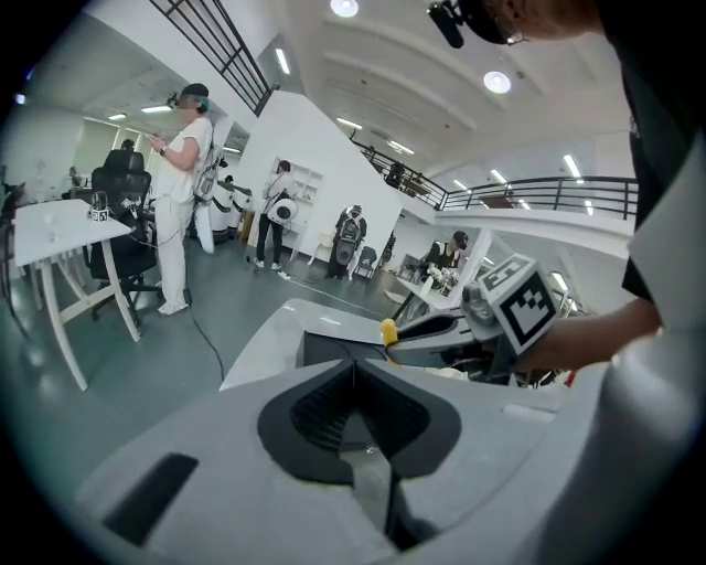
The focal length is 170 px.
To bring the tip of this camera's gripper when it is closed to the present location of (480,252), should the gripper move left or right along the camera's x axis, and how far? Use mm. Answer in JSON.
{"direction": "right", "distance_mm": 2793}

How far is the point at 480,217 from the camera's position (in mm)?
3374

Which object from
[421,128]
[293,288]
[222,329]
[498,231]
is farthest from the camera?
[421,128]

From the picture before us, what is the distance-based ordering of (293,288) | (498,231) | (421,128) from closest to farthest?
(293,288), (498,231), (421,128)

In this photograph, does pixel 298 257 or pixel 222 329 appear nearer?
pixel 222 329

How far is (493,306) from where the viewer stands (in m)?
0.13

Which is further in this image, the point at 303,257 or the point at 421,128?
the point at 421,128

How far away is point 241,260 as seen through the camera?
2.36 m

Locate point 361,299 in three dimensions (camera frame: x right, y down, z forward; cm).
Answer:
(13.6, 38.8, 297.9)

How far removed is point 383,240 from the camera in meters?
3.90

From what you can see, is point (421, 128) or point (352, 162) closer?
point (352, 162)

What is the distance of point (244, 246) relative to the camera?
2.89 meters

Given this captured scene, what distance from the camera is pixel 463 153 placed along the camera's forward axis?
4844 mm

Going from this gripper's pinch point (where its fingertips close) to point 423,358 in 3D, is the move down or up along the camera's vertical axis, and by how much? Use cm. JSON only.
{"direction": "down", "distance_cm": 3.8}

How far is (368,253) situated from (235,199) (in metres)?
3.05

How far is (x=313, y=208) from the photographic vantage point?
3.39 meters

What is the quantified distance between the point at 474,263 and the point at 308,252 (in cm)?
372.9

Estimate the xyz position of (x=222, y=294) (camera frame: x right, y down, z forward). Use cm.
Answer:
(-140.6, 17.2, 151.5)

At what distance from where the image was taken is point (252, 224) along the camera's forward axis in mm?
3083

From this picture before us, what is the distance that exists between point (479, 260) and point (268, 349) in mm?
4176

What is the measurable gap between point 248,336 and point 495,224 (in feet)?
15.25

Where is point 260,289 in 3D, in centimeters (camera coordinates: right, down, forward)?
(-116.6, 14.6, 193.9)

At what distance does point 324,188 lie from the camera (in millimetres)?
3305

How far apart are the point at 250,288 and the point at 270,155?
3.02 metres

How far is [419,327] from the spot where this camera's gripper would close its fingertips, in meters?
0.14

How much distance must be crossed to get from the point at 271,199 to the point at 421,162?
8280 mm

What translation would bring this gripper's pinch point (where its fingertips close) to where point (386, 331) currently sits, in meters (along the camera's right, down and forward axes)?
(0.034, 0.016, 0.097)
